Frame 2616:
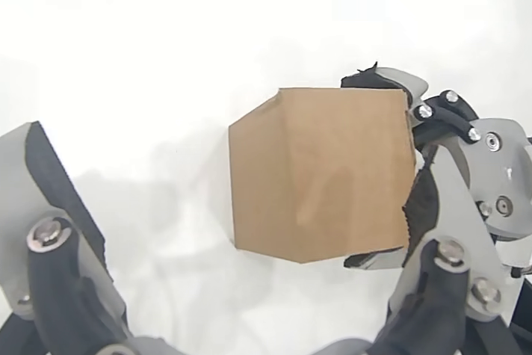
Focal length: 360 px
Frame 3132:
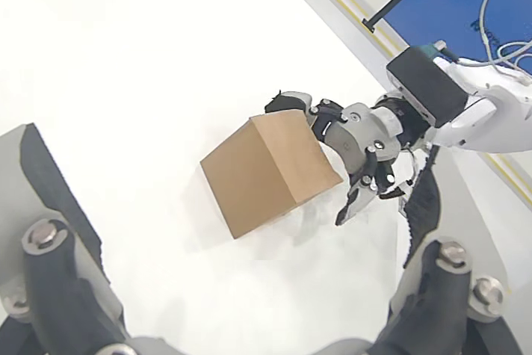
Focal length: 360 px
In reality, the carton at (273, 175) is 10 centimeters wide.
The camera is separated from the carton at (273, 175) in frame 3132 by 29 centimeters.
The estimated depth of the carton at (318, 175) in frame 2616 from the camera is 17 centimeters.
